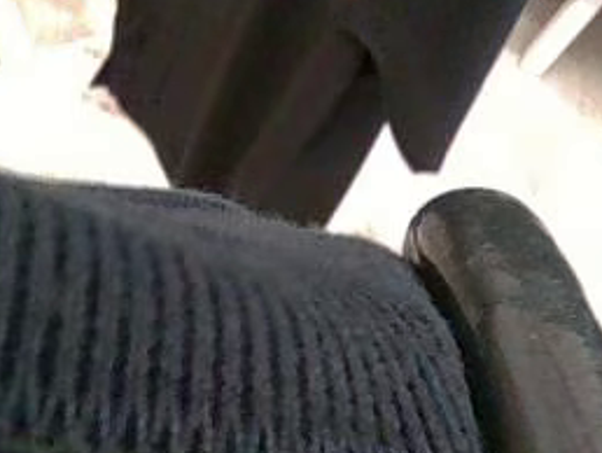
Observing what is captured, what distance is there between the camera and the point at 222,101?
64.4cm

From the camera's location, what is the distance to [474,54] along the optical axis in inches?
18.74

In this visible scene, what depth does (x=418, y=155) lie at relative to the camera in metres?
0.519

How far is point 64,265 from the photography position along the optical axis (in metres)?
0.082

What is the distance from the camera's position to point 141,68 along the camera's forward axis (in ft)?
2.597

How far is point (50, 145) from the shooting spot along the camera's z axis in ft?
3.481

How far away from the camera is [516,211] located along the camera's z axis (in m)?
0.100

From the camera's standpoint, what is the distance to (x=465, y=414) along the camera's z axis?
6.6cm
